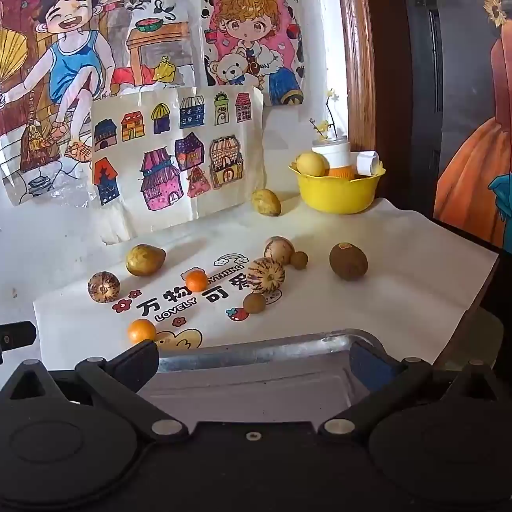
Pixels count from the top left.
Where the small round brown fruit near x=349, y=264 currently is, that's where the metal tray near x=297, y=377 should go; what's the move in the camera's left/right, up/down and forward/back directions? Right 9.2 centimeters / up 12.2 centimeters / forward 11.5 centimeters
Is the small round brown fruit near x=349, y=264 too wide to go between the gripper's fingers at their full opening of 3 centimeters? Yes
